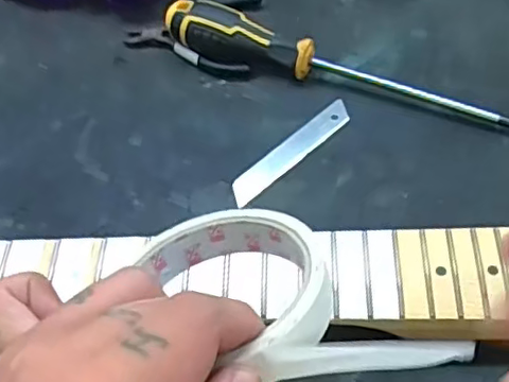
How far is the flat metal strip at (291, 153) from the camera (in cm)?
41.3
